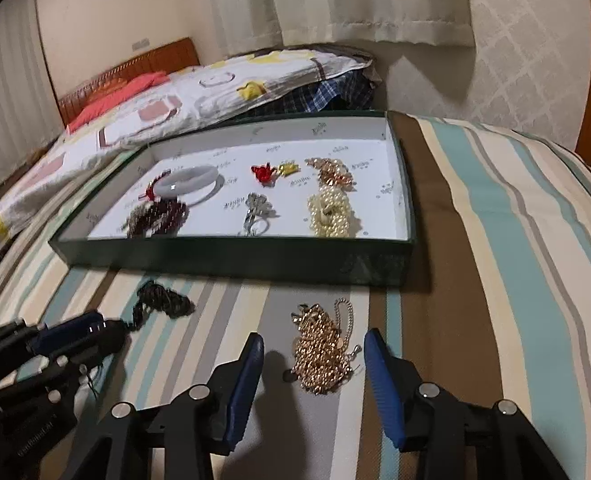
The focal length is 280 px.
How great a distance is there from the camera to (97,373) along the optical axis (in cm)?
12.6

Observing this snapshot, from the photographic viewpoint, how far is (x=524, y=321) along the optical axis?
4.17 inches

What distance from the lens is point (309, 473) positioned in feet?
0.262

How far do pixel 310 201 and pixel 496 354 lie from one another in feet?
0.502

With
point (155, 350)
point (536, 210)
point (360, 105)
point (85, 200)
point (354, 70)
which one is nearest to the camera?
point (155, 350)

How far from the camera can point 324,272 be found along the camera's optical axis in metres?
0.144

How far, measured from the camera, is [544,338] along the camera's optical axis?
95 mm

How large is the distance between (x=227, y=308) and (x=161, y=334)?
4.5cm

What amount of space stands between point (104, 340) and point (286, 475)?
12.7 cm

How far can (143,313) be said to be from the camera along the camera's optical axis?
0.158 meters

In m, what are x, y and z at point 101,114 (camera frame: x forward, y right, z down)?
(1.515, -1.457, -0.985)

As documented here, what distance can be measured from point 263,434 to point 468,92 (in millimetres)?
899

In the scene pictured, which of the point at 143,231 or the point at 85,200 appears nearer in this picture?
the point at 143,231

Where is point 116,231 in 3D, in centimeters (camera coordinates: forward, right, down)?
(24.3, -18.6, -1.4)

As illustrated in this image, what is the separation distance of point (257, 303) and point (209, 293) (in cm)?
3.4

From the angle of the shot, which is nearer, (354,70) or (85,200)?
(85,200)

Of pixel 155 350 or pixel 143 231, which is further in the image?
pixel 143 231

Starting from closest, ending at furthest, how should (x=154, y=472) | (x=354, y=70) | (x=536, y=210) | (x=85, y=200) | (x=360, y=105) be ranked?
(x=154, y=472) < (x=536, y=210) < (x=85, y=200) < (x=354, y=70) < (x=360, y=105)

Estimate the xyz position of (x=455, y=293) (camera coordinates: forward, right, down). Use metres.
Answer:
(0.130, 0.088, 0.028)

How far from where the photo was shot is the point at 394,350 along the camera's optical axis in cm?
11.5

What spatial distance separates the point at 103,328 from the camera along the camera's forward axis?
13.0cm

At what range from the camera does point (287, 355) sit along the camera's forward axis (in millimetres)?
124

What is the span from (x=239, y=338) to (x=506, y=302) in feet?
0.490
